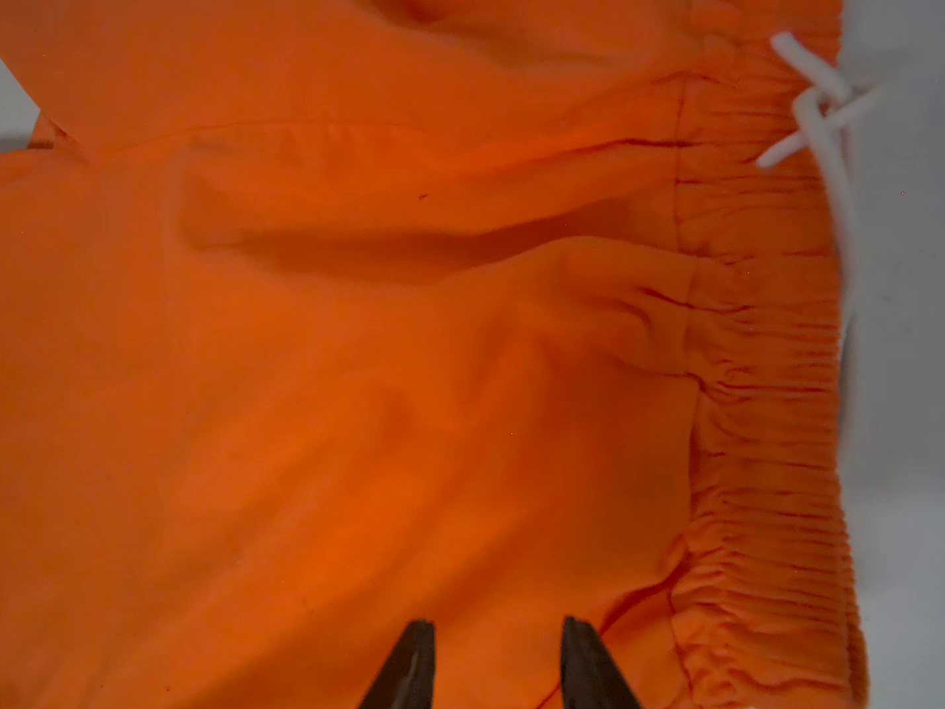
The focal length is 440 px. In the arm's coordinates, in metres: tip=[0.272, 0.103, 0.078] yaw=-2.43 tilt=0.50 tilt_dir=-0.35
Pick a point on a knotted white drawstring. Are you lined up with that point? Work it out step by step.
Knotted white drawstring: pixel (822, 130)
Spot straight below the gripper: (537, 537)
Gap right in the image: about 0.085 m
Gap up in the image: about 0.123 m
Image right, in the arm's axes = (cos(yaw), sin(yaw)) = (cos(-2.43), sin(-2.43)) = (-0.757, -0.653)
Image up, in the arm's axes = (-sin(yaw), cos(yaw)) = (0.653, -0.757)
Move = gap right * image right + gap up * image up = 0.085 * (-0.757, -0.653) + 0.123 * (0.653, -0.757) = (0.016, -0.149) m
Goal = tip + move = (0.272, 0.103) + (0.016, -0.149) = (0.288, -0.046) m
Length of the move = sqrt(0.016^2 + (-0.149)^2) = 0.150 m
Lined up (within 0.02 m)? 0.150 >= 0.02, so no
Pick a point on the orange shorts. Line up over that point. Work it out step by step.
Orange shorts: pixel (369, 334)
Spot straight below the gripper: (537, 537)
Gap right in the image: about -0.062 m
Gap up in the image: about 0.068 m
Image right, in the arm's axes = (cos(yaw), sin(yaw)) = (cos(-2.43), sin(-2.43)) = (-0.757, -0.653)
Image up, in the arm's axes = (-sin(yaw), cos(yaw)) = (0.653, -0.757)
Move = gap right * image right + gap up * image up = -0.062 * (-0.757, -0.653) + 0.068 * (0.653, -0.757) = (0.091, -0.011) m
Goal = tip + move = (0.272, 0.103) + (0.091, -0.011) = (0.363, 0.092) m
Length of the move = sqrt(0.091^2 + (-0.011)^2) = 0.092 m
Lined up already (within 0.02 m)? 0.092 >= 0.02, so no
